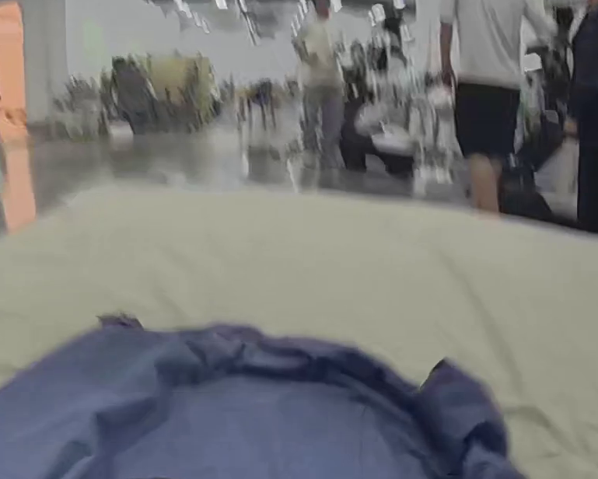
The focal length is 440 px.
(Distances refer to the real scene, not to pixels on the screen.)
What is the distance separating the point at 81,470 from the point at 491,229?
39.38 inches

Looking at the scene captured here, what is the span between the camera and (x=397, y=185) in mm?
3911

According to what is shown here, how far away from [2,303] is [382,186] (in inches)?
142.31

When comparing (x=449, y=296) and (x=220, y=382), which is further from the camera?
(x=449, y=296)

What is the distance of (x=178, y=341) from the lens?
343mm

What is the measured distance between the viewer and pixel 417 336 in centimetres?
47.6

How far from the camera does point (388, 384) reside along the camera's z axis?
347mm

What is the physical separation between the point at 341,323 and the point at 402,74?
399.3 cm

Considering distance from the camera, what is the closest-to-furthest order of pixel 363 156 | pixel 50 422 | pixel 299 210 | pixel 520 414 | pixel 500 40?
pixel 50 422, pixel 520 414, pixel 299 210, pixel 500 40, pixel 363 156

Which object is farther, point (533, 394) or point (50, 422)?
point (533, 394)

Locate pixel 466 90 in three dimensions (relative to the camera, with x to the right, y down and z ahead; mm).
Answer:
(1014, -859, 2458)

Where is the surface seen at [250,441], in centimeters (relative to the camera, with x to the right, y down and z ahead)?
(-2.8, 13.9, 28.6)

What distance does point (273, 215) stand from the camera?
869 mm

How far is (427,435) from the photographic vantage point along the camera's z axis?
0.302 m

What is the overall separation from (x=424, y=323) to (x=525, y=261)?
41.5 cm

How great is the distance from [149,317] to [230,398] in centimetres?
15.9

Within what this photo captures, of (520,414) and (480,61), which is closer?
(520,414)

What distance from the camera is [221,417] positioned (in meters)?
0.303

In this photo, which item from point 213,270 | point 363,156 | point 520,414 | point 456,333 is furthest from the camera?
point 363,156

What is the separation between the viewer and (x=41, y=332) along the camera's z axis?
0.378m

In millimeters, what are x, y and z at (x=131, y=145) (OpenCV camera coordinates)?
(-2037, -1221, 5197)

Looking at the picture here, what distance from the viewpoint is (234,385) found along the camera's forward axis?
34.3cm

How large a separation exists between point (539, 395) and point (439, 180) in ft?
10.919
